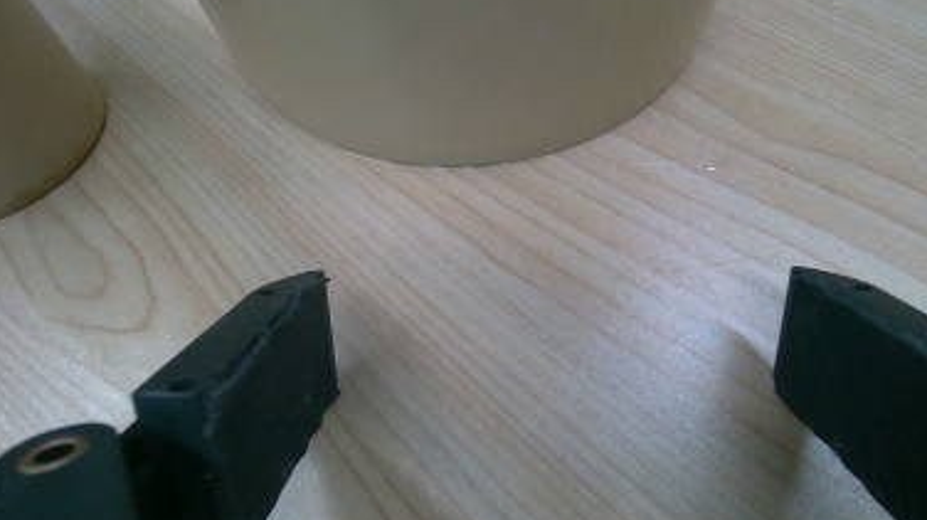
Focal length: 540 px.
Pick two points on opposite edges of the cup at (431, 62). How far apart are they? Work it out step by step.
Physical span ≈ 10.4 cm
Endpoints: (237, 62), (684, 62)
Apparent span = 684 − 237 = 447 px
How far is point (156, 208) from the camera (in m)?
0.119
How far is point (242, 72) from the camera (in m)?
0.130
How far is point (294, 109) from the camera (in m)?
0.122
